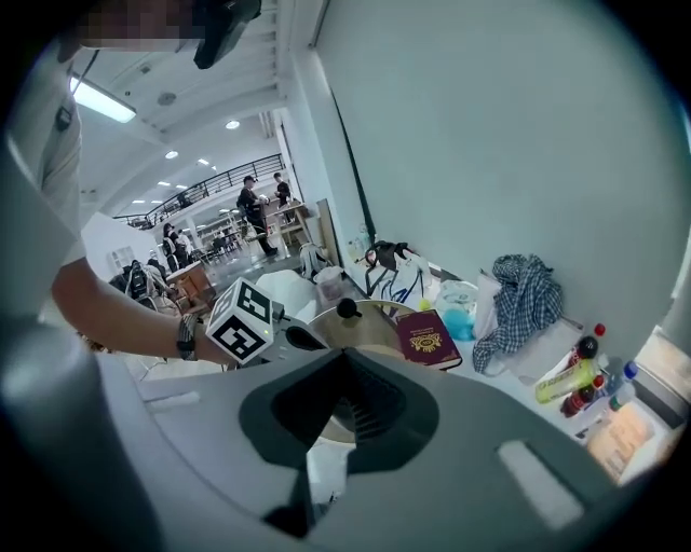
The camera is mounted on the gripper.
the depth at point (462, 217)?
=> The depth is 55.2 centimetres.
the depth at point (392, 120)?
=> The depth is 66.3 centimetres.
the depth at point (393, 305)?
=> The depth is 74.3 centimetres.
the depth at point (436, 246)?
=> The depth is 76.2 centimetres.
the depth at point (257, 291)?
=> The depth is 22.6 centimetres.
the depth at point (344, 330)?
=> The depth is 77.6 centimetres.
